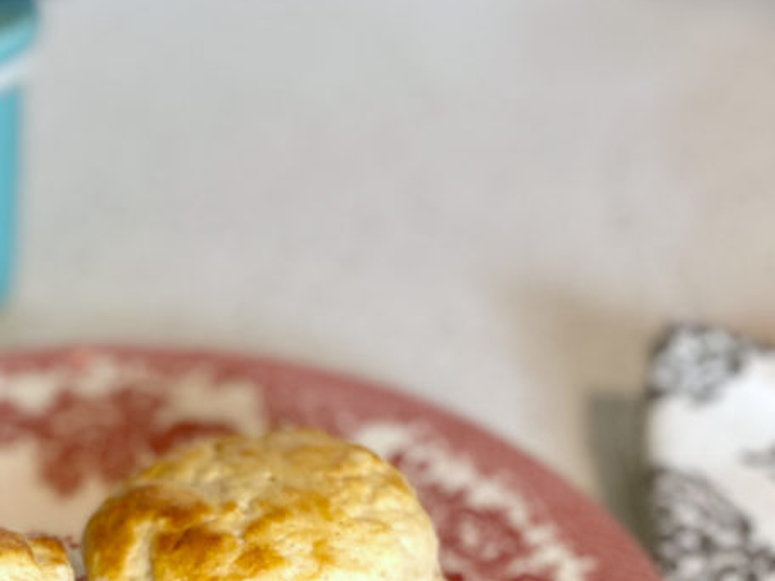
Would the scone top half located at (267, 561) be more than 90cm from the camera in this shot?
no
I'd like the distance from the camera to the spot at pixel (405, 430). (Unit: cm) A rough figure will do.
51cm
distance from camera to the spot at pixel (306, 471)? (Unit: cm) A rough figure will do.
45cm
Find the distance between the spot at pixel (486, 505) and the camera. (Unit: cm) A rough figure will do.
50cm
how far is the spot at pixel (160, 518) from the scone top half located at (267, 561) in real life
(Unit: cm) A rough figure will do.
2cm
